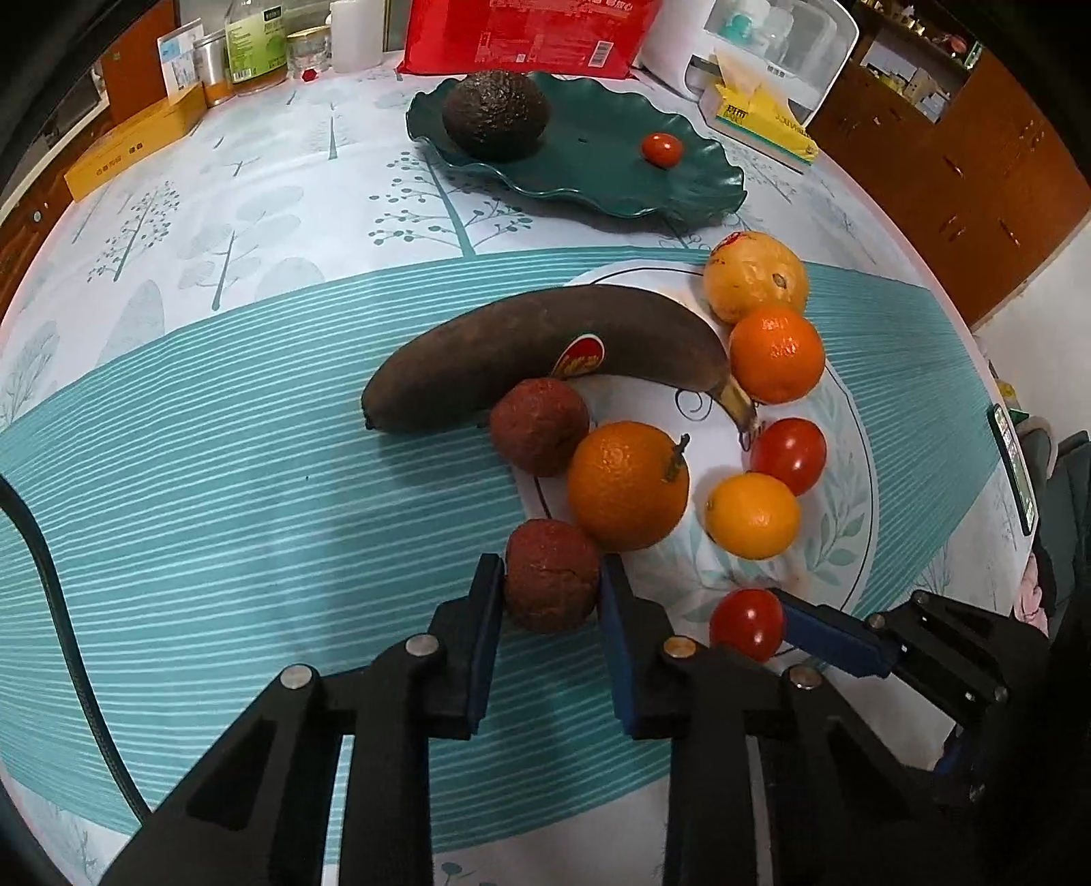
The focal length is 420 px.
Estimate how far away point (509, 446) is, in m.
0.125
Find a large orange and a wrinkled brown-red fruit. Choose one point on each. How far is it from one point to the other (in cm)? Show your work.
Large orange: pixel (628, 486), depth ≈ 11.2 cm
Wrinkled brown-red fruit: pixel (551, 576), depth ≈ 10.2 cm
Gap across the image ≈ 3.0 cm
Depth gap = 11.2 - 10.2 = 1.0 cm
Total distance = √(gap across the image² + depth gap²) = √(3.0² + 1.0²) = 3.2 cm
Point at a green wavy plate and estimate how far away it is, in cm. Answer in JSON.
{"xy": [696, 185], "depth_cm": 23.5}
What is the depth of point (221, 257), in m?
0.154
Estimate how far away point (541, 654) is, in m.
0.123
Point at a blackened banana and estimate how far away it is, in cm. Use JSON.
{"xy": [539, 348], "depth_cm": 13.1}
